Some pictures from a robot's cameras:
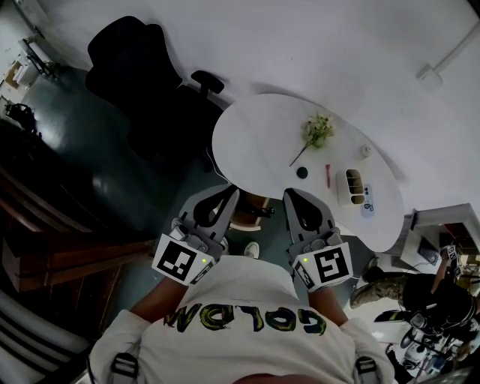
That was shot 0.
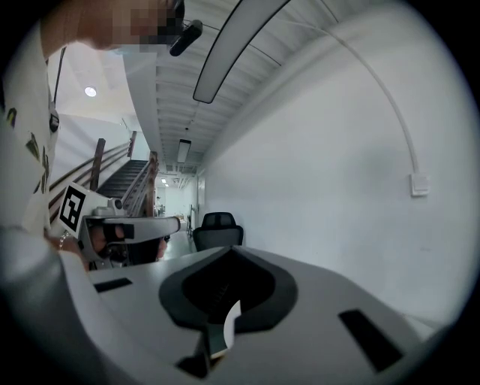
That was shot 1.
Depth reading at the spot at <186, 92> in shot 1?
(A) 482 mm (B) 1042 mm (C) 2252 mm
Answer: (B) 1042 mm
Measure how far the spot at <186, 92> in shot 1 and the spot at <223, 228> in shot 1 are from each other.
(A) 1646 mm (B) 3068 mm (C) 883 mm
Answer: (A) 1646 mm
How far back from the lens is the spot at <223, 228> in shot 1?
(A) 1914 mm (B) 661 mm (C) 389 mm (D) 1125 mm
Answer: (D) 1125 mm
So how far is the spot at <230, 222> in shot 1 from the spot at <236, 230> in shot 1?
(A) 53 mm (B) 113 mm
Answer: (B) 113 mm
